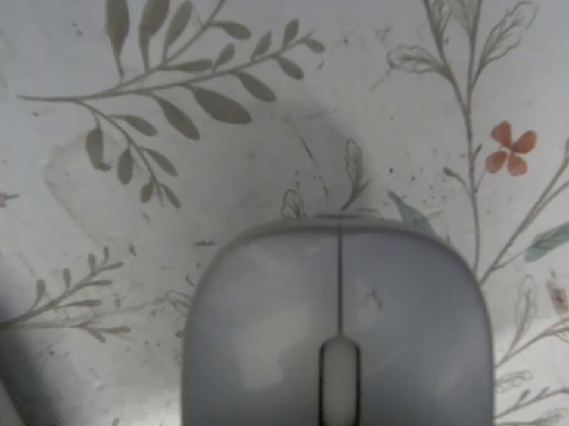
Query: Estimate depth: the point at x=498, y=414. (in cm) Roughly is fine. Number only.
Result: 11
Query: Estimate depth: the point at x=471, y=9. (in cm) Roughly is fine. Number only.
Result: 10
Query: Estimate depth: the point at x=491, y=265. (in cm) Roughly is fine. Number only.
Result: 11
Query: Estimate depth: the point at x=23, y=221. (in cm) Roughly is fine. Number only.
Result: 11
